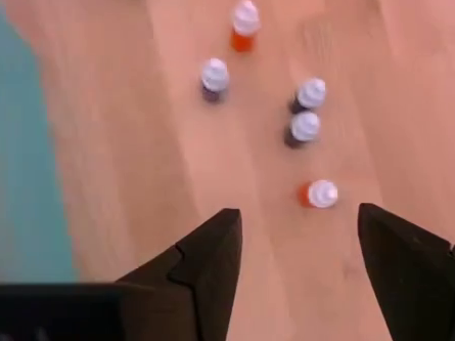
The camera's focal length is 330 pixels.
**Sideways, where's the tiny orange food coloring bottle at (245,24) compared to the fingertips? Measure in centimeters. Return JSON. Count right as positive.**
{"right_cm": -2.7}

**In which direction and by how much should the end effector translate sideways to align with the white-capped bottle at (312,91)? Measure in centimeters. Return JSON. Use signs: + is right.**
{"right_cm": 1.7}

**In the gripper's frame, what's the up/down move from the current aim to the tiny orange food coloring bottle at (245,24)? Measure in centimeters. Return JSON. Positive means down.**
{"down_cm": -6.2}

**Is the gripper going to be short of the tiny orange food coloring bottle at (245,24) even after moving 10 cm in the direction it points? Return JSON.**
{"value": true}

**Looking at this photo, what's the depth of the white-capped bottle at (312,91)? Measure in centimeters. Return JSON.**
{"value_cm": 21.6}

**How should the TCP move vertically in its camera image, up or down, to point straight at the white-capped bottle at (312,91)? Return JSON.**
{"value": "up"}

